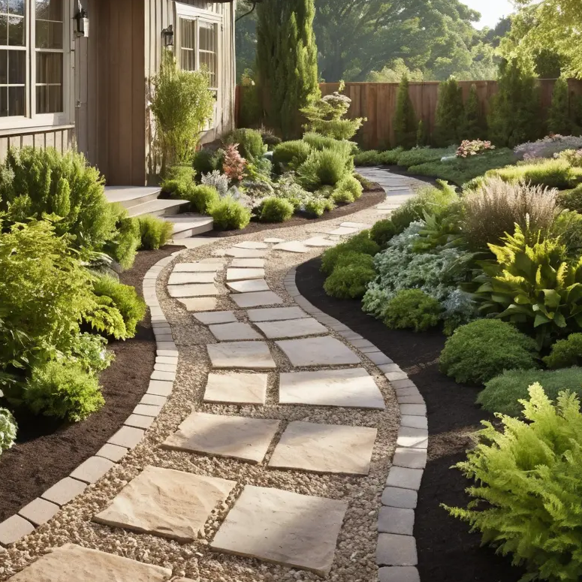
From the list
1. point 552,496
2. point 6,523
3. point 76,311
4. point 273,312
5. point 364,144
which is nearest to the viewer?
point 552,496

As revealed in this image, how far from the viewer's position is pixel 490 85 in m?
19.0

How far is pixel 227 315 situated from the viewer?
6.33 metres

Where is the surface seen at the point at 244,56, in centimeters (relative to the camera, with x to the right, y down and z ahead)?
(-208, -1049, 3580)

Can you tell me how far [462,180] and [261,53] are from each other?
243 inches

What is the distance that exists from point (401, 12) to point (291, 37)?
880 inches

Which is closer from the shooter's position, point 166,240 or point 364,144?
point 166,240

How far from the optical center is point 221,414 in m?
4.36

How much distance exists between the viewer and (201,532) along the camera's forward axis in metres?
3.15

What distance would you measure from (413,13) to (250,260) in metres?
33.0

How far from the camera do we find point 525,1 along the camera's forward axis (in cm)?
1174

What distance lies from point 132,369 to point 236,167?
23.1 ft

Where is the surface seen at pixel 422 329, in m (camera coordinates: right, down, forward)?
(0.95, 0.28, 5.88)

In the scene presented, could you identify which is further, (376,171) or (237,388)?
(376,171)

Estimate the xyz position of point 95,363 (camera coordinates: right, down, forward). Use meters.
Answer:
(-1.13, 0.42, 4.70)

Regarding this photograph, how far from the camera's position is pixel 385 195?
13204 millimetres

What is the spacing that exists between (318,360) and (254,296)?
5.78ft

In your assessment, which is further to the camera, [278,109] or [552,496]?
[278,109]

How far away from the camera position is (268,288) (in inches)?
283

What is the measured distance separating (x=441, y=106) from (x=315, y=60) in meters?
3.33

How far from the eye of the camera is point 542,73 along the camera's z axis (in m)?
19.3

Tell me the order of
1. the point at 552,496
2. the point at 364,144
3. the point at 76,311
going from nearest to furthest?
1. the point at 552,496
2. the point at 76,311
3. the point at 364,144

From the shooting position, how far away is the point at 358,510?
3353mm
